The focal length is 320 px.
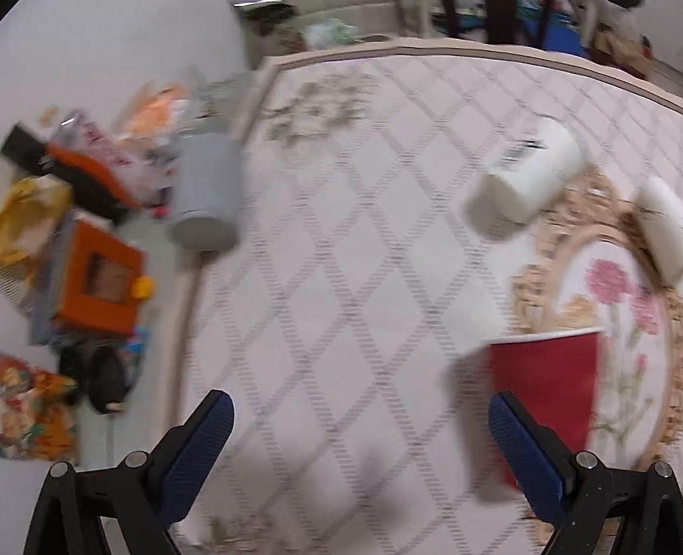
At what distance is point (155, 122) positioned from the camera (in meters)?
0.425

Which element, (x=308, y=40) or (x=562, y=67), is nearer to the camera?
(x=562, y=67)

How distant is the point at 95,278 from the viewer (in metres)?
0.290

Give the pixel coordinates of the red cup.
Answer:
(545, 384)

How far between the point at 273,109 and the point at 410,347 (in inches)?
14.39

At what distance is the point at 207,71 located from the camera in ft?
2.093

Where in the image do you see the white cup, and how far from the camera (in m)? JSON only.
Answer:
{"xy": [527, 178], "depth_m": 0.213}

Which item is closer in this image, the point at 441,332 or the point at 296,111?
the point at 441,332

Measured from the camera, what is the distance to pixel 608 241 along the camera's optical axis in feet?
0.741

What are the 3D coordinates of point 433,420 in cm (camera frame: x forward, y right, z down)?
(22.4, 7.2, 11.2)

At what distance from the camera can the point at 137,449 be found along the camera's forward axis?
0.293m

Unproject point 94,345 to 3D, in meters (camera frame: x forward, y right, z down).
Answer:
(0.352, -0.362, 0.090)

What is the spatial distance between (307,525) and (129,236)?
451 millimetres

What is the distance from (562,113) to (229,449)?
53.0 centimetres

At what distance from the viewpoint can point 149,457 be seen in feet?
0.218

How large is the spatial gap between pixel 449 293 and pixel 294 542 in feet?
0.880

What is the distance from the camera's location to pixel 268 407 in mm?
263

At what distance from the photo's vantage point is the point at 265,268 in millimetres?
311

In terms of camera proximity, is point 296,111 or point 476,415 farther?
point 296,111
